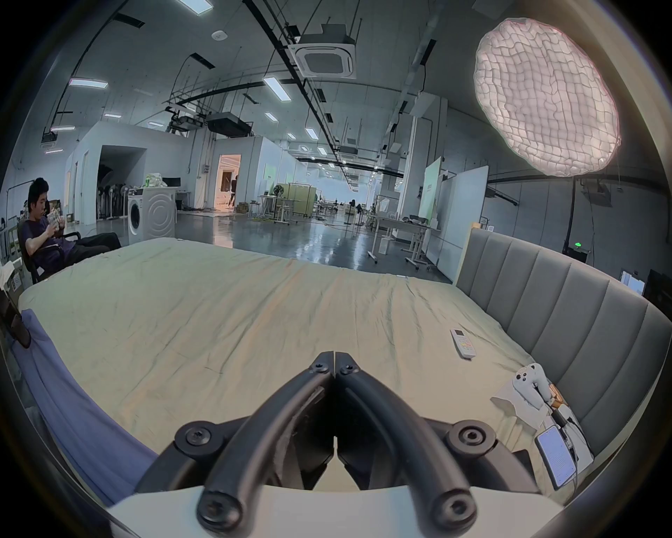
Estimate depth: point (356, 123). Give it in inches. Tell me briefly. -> Point (356, 123) is at a depth of 247.6 inches.
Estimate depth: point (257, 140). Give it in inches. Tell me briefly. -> Point (257, 140) is at a depth of 228.2 inches.
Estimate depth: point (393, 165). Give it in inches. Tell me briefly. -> Point (393, 165) is at a depth of 257.5 inches.
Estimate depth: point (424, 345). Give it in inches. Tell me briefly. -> Point (424, 345) is at a depth of 19.1 inches.
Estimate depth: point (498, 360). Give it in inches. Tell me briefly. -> Point (498, 360) is at a depth of 16.4 inches.
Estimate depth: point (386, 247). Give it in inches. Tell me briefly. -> Point (386, 247) is at a depth of 148.0 inches.
